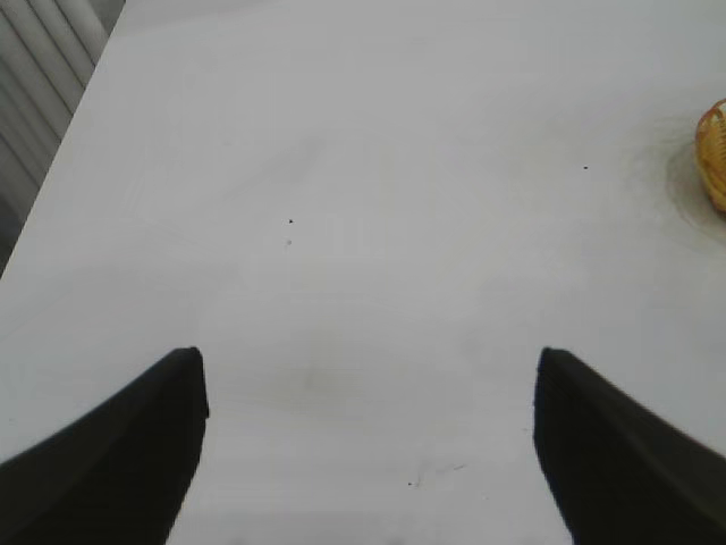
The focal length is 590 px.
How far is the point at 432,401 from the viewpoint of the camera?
35.2 centimetres

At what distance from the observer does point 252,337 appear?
382 millimetres

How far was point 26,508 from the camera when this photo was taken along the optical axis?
0.064 m

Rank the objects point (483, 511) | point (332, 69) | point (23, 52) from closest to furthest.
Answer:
point (483, 511), point (332, 69), point (23, 52)

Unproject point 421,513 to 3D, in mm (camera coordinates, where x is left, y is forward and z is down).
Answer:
(-27, 317, 138)

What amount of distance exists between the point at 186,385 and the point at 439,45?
1.674ft

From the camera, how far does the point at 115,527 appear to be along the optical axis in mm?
78

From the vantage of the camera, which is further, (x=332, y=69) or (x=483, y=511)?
(x=332, y=69)

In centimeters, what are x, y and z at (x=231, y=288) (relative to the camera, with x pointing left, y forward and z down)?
(9.5, 40.4, 2.2)

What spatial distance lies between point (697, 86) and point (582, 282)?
24.1 centimetres

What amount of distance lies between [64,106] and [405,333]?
1.812 ft

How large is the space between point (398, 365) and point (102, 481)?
0.299 m

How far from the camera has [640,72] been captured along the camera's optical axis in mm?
522

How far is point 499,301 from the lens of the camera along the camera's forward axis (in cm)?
39.0

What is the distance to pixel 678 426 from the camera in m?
0.337

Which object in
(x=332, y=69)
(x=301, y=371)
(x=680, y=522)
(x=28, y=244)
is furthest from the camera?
(x=332, y=69)

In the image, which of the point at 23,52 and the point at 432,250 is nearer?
the point at 432,250

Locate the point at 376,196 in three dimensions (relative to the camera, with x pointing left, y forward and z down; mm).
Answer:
(-4, 448, -46)

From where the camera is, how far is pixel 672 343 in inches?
14.51

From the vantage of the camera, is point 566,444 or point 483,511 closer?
point 566,444

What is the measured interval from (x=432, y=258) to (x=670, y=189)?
191mm

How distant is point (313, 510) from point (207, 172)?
27.4 cm

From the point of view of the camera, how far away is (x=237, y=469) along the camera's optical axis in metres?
0.334
